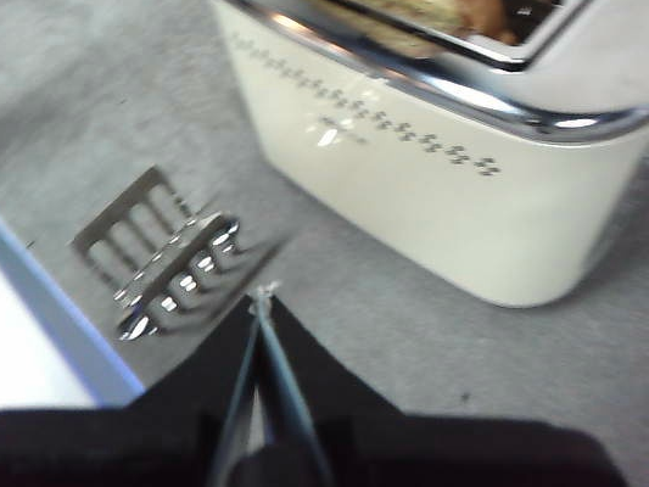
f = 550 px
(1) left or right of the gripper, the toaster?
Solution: right
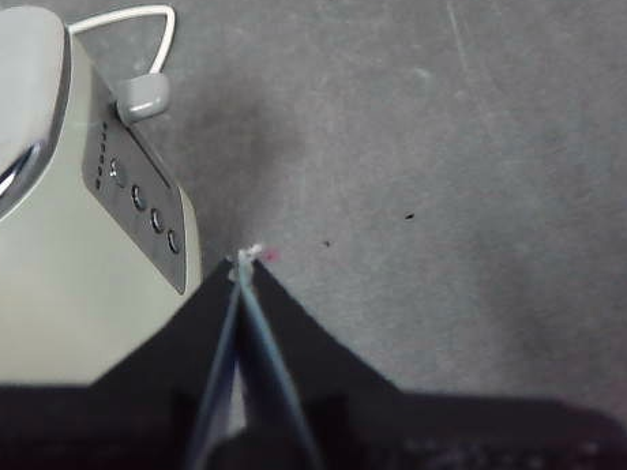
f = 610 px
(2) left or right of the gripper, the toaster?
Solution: left
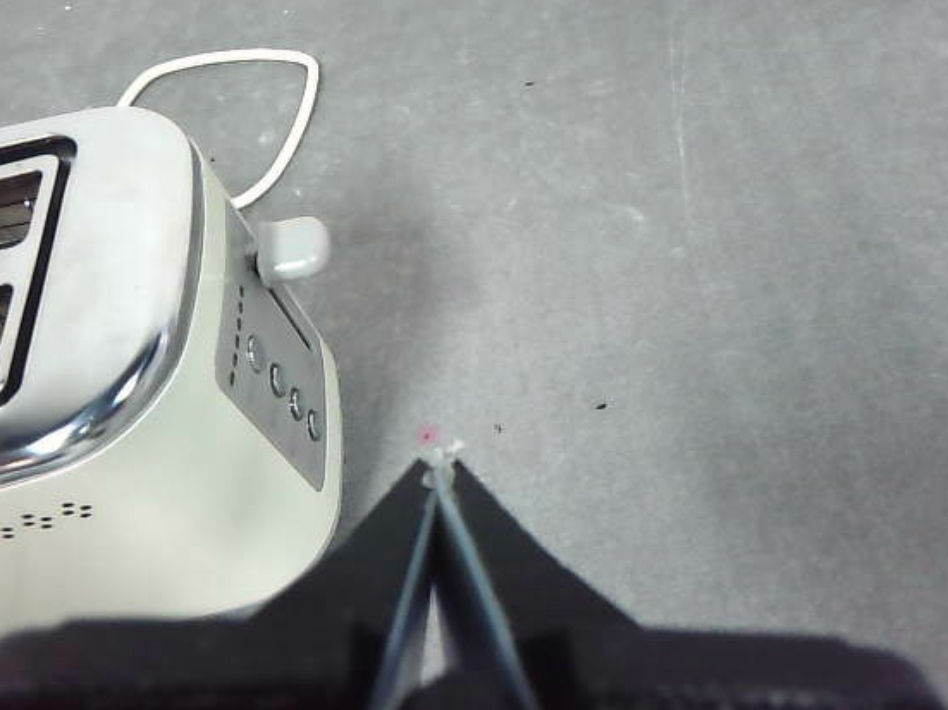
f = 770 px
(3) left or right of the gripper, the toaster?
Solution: left
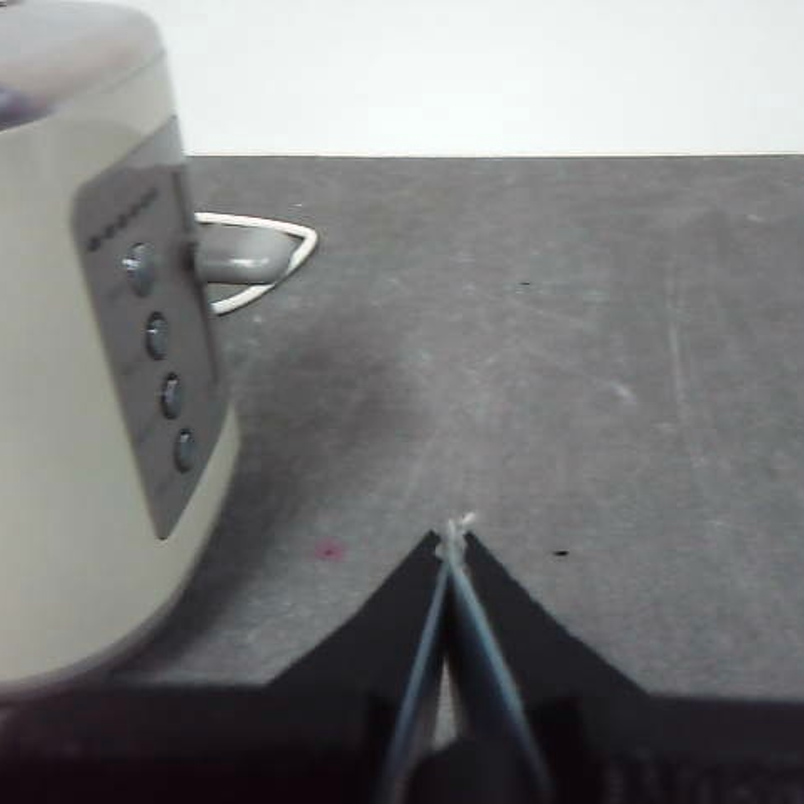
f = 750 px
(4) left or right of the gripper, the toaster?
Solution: left
